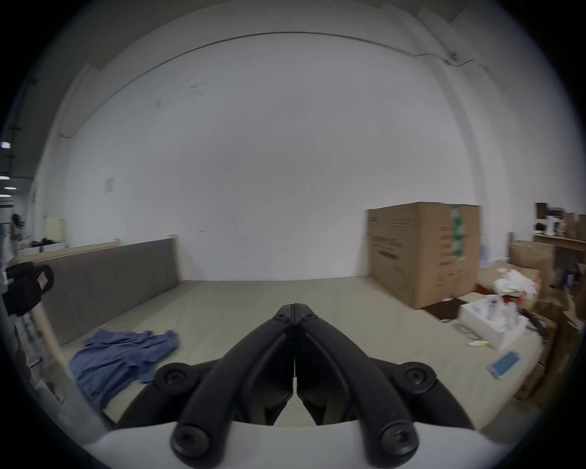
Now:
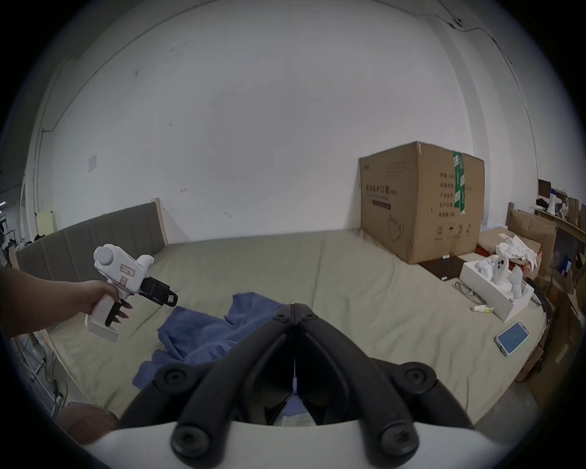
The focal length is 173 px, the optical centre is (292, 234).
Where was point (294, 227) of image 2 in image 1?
[307, 274]
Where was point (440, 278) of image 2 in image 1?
[441, 321]
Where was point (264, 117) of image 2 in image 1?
[283, 169]
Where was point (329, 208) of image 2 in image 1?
[340, 257]
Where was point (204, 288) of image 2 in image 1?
[230, 331]
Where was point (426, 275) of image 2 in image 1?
[429, 319]
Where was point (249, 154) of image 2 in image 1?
[268, 203]
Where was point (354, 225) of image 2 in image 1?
[363, 272]
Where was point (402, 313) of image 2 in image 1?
[406, 352]
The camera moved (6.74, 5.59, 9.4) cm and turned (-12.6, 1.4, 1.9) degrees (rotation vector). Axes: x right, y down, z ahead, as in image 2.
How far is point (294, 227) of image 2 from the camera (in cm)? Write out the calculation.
Match in image 1: (307, 274)
Lens distortion: small
Corrected for the turn = (307, 274) rotated by (12.6, -1.4, -1.9) degrees = (303, 235)
Disparity in x = 303 − 294 = 9 px, too small to triangulate
Estimated depth ≈ 117.2 cm
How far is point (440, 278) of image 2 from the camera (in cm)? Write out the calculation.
Match in image 1: (441, 321)
Lens distortion: too large to triangulate
Estimated depth ≈ 46.6 cm
